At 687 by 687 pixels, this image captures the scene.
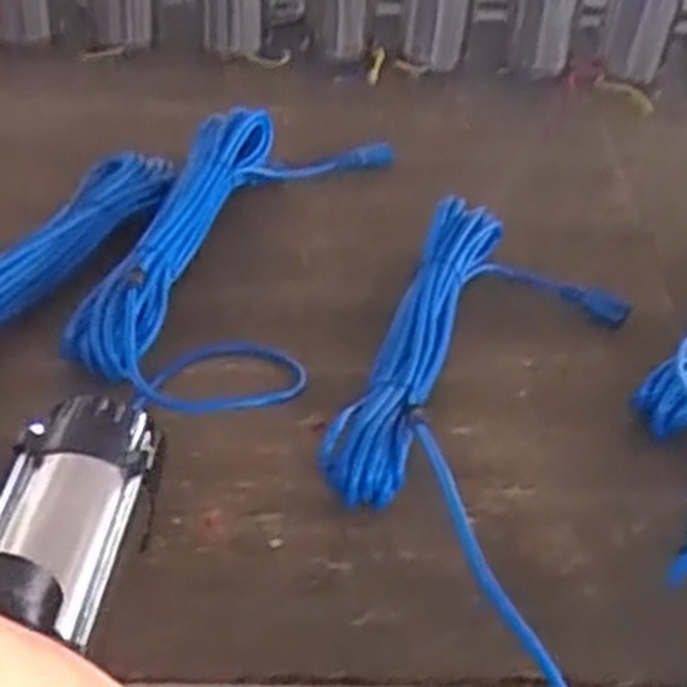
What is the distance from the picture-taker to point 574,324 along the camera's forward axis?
0.932m

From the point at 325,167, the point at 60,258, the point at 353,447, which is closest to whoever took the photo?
the point at 353,447

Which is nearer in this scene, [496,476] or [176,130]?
[496,476]

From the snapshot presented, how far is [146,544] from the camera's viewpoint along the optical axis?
73.9cm

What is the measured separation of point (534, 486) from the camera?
0.800m

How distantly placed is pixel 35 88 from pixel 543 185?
0.545 m

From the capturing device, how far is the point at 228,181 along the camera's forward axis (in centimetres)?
103.2

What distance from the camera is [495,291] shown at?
3.135 ft

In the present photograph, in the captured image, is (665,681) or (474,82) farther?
(474,82)

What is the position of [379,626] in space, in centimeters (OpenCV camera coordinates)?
(2.4, 18.7, 69.9)

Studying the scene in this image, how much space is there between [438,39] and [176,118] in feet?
1.020

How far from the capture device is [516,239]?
103.4 centimetres

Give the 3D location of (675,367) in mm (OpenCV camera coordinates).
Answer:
(250, 18, 788)

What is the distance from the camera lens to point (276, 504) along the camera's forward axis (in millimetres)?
785

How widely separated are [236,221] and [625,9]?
0.541 meters

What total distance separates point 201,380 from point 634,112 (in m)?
0.605

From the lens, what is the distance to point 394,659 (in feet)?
2.231

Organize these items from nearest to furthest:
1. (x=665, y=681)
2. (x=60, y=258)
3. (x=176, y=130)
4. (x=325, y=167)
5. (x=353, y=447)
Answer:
(x=665, y=681) → (x=353, y=447) → (x=60, y=258) → (x=325, y=167) → (x=176, y=130)

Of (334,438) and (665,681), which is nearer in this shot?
(665,681)

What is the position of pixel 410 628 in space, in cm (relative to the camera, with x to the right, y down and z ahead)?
(4.4, 18.7, 69.6)

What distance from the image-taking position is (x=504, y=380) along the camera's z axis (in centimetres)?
88.0

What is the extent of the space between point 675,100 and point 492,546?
0.752 m

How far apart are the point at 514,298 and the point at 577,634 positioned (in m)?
0.337
